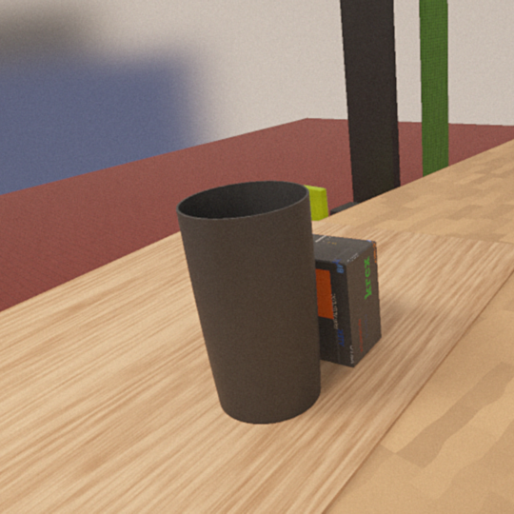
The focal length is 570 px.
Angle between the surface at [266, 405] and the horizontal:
86°
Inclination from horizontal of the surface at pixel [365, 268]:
90°
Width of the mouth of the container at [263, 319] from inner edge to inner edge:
5.9 cm
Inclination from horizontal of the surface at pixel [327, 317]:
90°
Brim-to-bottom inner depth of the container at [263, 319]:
10.0 cm
